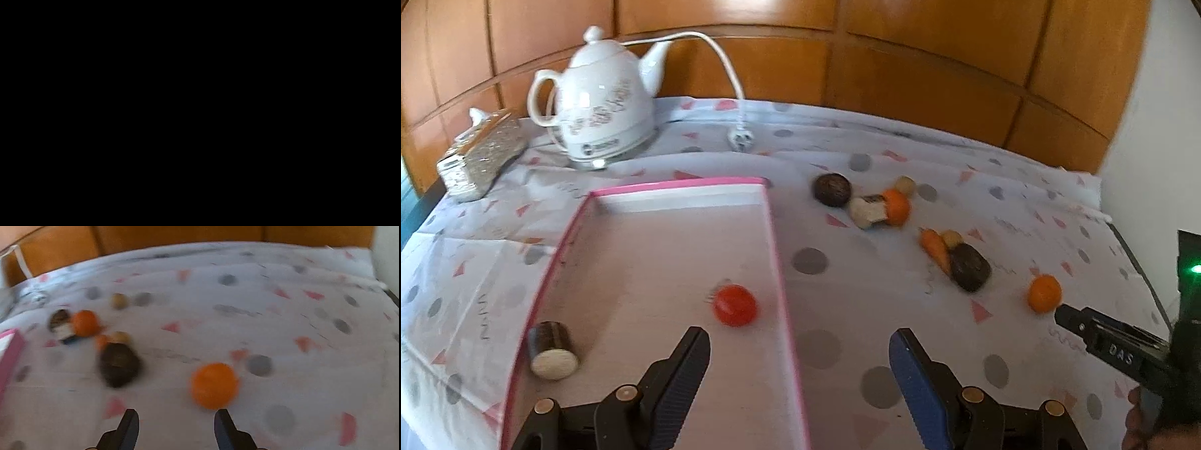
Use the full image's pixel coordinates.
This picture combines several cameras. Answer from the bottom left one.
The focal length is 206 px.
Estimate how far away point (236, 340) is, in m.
0.23
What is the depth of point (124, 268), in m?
0.39
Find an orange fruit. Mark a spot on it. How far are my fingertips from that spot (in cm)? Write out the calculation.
Where the fingertips would meet: at (177, 415), depth ≈ 12.9 cm
Orange fruit: at (215, 385), depth ≈ 15.9 cm
Ahead = object depth - fingertip depth = 15.9 - 12.9 = 3.0 cm
Right of the fingertips ≈ 3.0 cm
Down from the fingertips ≈ -1.5 cm
Total distance = sqrt(ahead^2 + right^2 + down^2) = sqrt(3.0^2 + 3.0^2 + (-1.5)^2) = 4.5 cm
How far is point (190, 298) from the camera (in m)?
0.30
